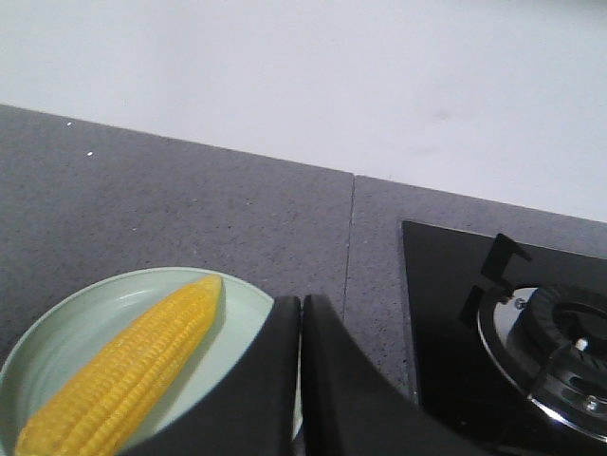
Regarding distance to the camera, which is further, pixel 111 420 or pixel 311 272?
pixel 311 272

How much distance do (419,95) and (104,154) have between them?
15.31 inches

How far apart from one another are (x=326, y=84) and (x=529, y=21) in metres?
0.232

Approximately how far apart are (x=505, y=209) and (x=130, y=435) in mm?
518

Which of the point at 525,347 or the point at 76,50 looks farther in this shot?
the point at 76,50

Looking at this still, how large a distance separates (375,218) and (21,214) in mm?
367

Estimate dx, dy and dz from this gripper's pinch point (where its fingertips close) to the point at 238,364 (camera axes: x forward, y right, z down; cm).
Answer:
(-3.7, -1.2, -0.3)

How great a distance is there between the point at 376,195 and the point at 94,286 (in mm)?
348

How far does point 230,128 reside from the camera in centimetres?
63.1

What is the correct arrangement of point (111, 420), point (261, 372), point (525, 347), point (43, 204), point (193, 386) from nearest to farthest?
point (261, 372) → point (111, 420) → point (193, 386) → point (525, 347) → point (43, 204)

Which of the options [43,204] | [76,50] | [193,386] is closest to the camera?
[193,386]

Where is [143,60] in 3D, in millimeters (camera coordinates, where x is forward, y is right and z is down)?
(596, -204, -193)

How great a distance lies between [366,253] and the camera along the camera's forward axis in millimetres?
494

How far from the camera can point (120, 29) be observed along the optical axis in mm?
579

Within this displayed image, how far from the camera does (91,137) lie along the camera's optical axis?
0.598 metres

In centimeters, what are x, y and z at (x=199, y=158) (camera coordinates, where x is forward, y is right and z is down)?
(59.8, -13.4, -7.0)

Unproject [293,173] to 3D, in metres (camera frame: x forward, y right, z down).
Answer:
(0.600, -0.015, -0.051)

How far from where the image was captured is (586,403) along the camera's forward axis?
355 millimetres

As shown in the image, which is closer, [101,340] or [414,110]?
[101,340]

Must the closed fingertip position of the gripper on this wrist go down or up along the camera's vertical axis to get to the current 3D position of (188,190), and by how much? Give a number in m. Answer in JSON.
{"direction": "up", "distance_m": 0.056}

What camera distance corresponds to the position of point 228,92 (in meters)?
0.604

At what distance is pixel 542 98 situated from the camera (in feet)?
1.833

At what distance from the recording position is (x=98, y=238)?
443 millimetres

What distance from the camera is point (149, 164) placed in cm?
56.5

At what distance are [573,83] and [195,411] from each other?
1.980 ft

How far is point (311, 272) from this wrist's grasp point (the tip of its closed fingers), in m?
0.332

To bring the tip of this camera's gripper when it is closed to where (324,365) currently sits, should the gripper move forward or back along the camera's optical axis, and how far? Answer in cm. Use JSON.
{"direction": "back", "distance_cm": 3.7}
